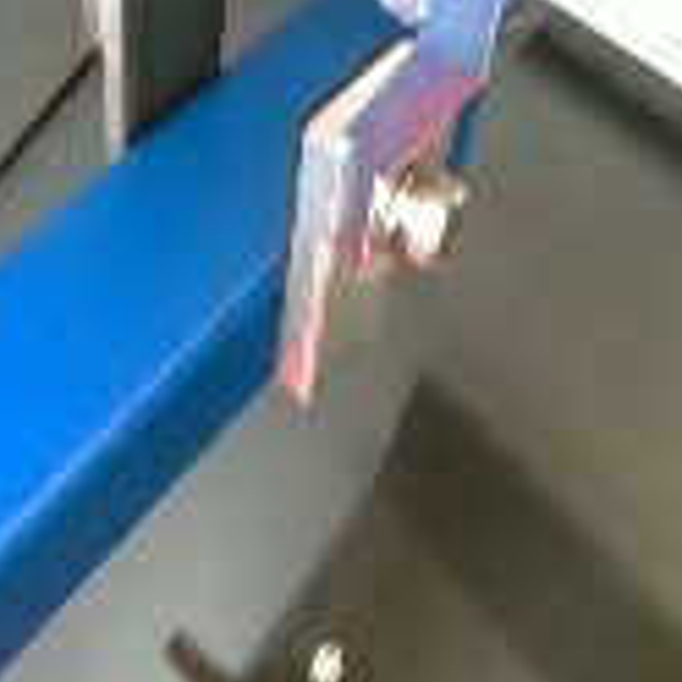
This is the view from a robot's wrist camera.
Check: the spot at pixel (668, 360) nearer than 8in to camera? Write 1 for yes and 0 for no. 0
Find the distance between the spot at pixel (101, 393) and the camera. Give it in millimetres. 123mm
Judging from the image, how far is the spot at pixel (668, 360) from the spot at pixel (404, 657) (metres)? 0.121m
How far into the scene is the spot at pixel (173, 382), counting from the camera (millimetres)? 127mm
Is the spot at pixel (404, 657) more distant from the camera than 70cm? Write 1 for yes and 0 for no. 0
